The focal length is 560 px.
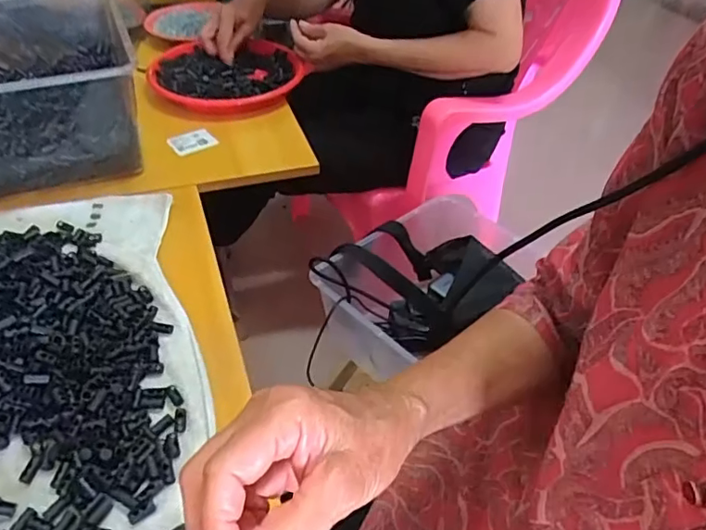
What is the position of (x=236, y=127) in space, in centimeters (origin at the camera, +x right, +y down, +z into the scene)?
(-16.9, -20.1, 81.1)

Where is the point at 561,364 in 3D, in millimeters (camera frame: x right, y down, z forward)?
(155, 74, 416)

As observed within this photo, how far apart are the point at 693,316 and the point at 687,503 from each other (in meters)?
0.090

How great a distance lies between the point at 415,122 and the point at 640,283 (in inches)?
29.17

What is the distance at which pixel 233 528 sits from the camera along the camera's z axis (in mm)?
247

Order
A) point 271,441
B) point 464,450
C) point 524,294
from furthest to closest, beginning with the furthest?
point 464,450 → point 524,294 → point 271,441

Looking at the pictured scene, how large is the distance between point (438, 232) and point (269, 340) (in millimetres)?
429

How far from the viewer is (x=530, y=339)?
0.405m

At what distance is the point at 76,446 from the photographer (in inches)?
16.57

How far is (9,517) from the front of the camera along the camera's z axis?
39.5cm

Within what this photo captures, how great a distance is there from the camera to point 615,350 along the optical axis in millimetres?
310

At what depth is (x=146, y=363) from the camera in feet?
1.605

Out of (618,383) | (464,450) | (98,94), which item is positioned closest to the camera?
(618,383)

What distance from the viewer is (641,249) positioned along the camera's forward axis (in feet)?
1.011

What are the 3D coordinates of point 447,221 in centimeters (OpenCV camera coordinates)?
(15.3, -7.0, 90.8)

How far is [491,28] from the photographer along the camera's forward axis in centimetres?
88.1

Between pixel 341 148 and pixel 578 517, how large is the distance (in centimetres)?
87.1

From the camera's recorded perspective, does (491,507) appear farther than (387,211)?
No

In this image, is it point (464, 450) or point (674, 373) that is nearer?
point (674, 373)

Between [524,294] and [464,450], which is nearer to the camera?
[524,294]

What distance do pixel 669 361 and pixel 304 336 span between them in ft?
3.010

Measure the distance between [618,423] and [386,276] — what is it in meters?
0.539

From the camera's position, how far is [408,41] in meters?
0.889
